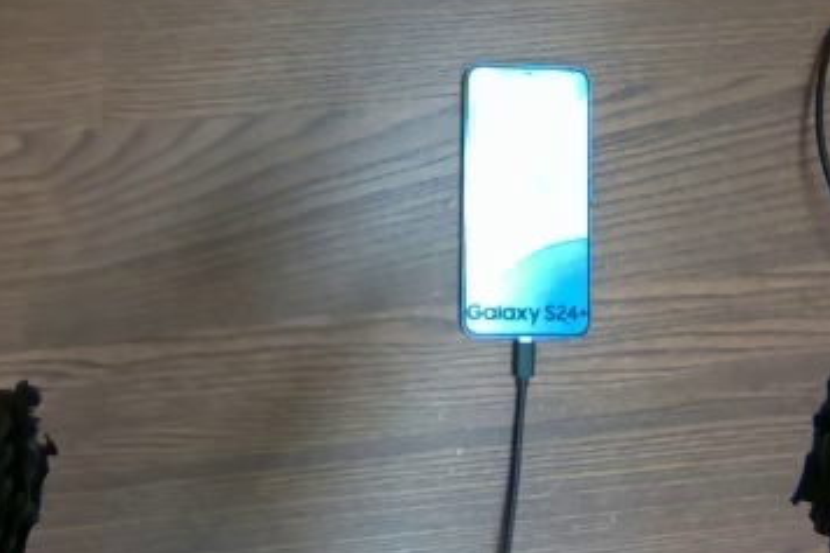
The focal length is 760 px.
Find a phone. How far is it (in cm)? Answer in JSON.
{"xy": [528, 103], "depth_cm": 44.9}
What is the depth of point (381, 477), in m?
0.431
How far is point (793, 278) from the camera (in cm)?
46.0
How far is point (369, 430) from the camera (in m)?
0.433
